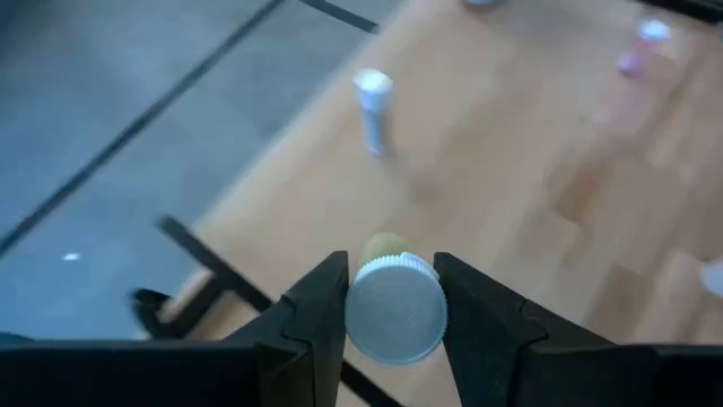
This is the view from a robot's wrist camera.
(1) closer to camera: the point at <235, 167> or the small white-capped yellow bottle seen at <394, 308>?
Solution: The small white-capped yellow bottle seen at <394, 308>.
(2) Please compute the straight-line distance between the small white-capped yellow bottle seen at <394, 308> and the point at <133, 112>.
Solution: 194.7 cm.
(3) Find the difference in distance from the camera, the point at <697, 161> versus the point at <364, 171>.
Solution: 13.2 cm.
(4) Tell me whether the point at <133, 112> is closer to the camera than the point at <698, 138>. Reply YES or NO.
Solution: NO.
(5) I'm wondering how far the point at <697, 161> is from the point at <698, 138>.
Solution: 3.4 cm.
(6) Can you measure the point at <170, 107> to the point at <364, 171>?
Solution: 167.1 cm.
(7) Looking at this photo, what's the depth of the point at <170, 107>?
Solution: 164.5 cm.
